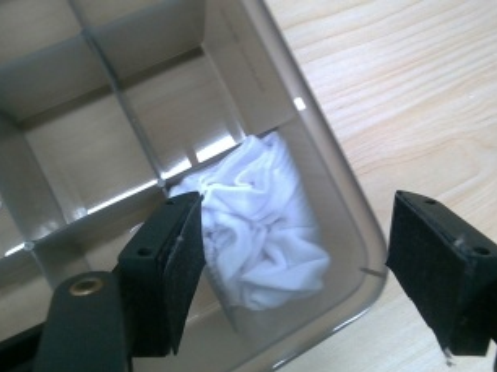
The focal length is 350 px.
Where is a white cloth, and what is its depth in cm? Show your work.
Position in the image: (267, 255)
Endpoints: (222, 159), (296, 298)
Apparent span = √((296 − 222)² + (298 − 159)²) = 157 px
Real span ≈ 7.0 cm
Depth = focal length × real span ÷ apparent span = 350 × 7.0 ÷ 157 = 15.6 cm
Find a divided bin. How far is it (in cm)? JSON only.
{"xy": [90, 96], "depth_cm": 20.1}
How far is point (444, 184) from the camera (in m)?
0.230
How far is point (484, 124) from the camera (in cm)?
23.9
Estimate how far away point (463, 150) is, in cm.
23.5
